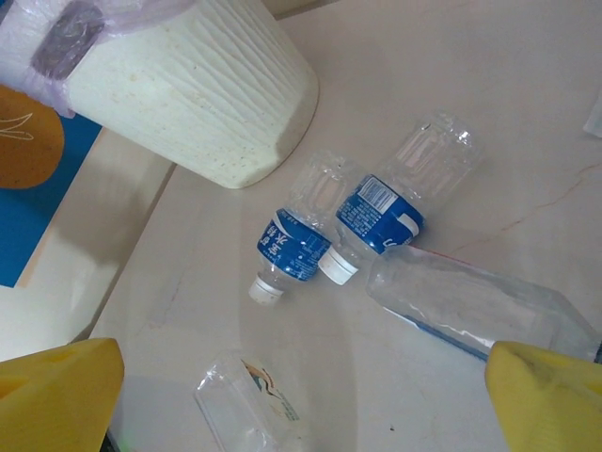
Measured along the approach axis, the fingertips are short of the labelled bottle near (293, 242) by 22.5 centimeters.
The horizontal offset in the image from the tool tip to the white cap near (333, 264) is 2.6 centimeters to the right.
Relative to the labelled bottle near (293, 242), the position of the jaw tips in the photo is lower.
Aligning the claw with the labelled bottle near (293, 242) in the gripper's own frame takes 0.8 centimeters to the left and 9.2 centimeters down.
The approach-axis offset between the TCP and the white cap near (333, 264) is 19.5 centimeters.
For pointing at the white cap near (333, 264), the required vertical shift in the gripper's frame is down.
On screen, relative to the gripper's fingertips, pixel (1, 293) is higher.
